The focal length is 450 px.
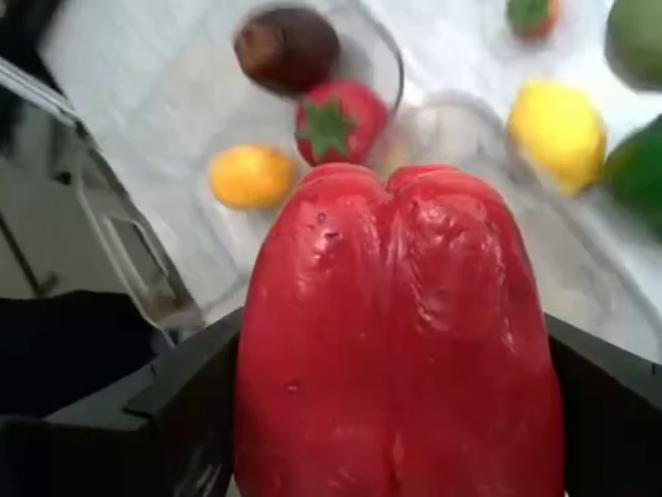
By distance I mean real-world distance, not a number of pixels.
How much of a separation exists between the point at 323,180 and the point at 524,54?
0.28 meters

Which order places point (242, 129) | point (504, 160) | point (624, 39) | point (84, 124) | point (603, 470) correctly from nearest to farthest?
point (603, 470) → point (624, 39) → point (504, 160) → point (242, 129) → point (84, 124)

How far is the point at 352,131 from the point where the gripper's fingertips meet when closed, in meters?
0.22

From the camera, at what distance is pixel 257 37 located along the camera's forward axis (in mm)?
319

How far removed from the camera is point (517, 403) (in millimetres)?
77

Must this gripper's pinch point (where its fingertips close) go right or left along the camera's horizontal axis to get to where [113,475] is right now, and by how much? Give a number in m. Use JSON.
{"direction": "left", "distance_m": 0.038}

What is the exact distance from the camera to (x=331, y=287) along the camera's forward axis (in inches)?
3.11

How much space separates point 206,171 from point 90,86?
0.22 metres

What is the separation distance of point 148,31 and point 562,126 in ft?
1.44

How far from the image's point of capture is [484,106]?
1.045 ft

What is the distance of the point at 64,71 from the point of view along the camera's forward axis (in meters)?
0.57

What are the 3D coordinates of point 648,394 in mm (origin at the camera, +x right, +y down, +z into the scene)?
(46, 21, 63)

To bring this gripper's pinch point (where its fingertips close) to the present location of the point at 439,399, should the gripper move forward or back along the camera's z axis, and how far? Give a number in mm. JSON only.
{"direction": "back", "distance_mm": 32}

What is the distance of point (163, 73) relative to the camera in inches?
19.01

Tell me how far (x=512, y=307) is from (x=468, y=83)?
11.27 inches

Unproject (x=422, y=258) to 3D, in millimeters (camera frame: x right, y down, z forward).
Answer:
(16, 2, 78)

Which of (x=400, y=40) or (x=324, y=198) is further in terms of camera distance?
(x=400, y=40)

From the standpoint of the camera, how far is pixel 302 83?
0.34 metres

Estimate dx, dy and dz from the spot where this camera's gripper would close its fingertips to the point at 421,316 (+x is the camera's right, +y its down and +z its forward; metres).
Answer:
(0.002, -0.008, -0.032)

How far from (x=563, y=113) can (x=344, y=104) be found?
13.6cm

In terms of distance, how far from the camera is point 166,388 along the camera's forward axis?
0.218 feet

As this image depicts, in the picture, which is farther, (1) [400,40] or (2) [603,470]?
(1) [400,40]

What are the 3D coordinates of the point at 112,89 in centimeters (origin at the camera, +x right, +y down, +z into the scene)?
(-25.3, -18.5, 52.8)

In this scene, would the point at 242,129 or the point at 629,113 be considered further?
the point at 242,129

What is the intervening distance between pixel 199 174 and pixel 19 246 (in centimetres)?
236.2

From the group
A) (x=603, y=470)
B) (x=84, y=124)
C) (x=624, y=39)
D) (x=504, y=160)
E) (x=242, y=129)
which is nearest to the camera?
(x=603, y=470)

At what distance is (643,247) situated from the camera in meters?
0.28
